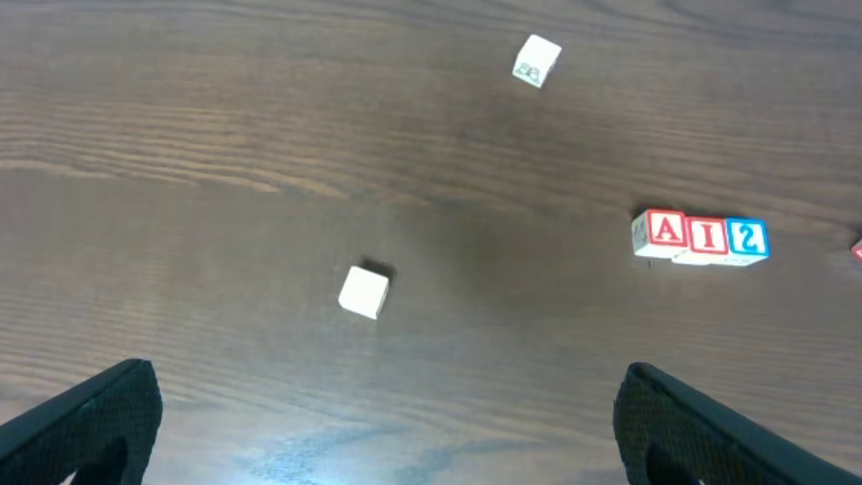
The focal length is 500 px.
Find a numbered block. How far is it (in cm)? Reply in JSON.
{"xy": [707, 250], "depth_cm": 38.0}
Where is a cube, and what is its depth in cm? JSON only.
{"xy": [660, 240], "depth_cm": 38.5}
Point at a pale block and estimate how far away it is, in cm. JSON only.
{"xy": [367, 286], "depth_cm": 38.4}
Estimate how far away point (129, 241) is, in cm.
43.8
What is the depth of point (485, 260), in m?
0.418
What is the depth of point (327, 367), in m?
0.394
